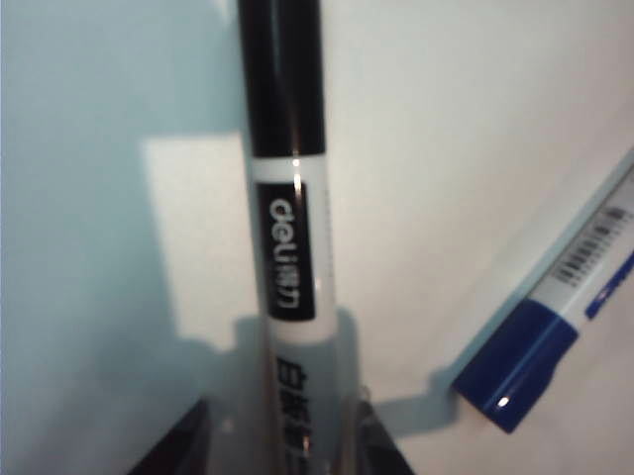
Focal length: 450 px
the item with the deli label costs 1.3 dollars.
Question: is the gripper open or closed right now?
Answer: it looks open, with a gap between its fingers.

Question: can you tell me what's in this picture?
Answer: a black and white deli marker and a blue and white marker lie on a pale surface, with dark gripper fingers at the bottom edge.

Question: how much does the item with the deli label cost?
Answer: 1.3 dollars

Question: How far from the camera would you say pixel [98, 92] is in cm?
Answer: 8.6 cm from the camera.

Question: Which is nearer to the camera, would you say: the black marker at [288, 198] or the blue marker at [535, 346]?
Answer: The closer one is the black marker.

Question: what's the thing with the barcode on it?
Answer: a blue and white marker

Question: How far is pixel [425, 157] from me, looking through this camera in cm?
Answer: About 10.8 cm.

